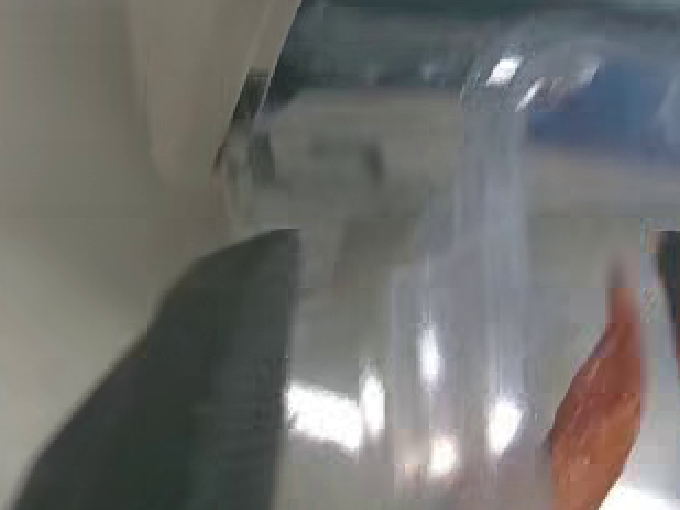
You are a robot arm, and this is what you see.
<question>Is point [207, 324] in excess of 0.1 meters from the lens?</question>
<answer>No.</answer>
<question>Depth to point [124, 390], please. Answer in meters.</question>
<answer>About 0.072 meters.</answer>
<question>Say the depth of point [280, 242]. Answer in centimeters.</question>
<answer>About 9.5 centimeters.</answer>
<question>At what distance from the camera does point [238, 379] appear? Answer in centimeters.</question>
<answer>About 7.5 centimeters.</answer>
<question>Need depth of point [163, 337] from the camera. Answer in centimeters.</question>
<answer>About 7.7 centimeters.</answer>
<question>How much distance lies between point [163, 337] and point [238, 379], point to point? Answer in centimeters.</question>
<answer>About 0.8 centimeters.</answer>
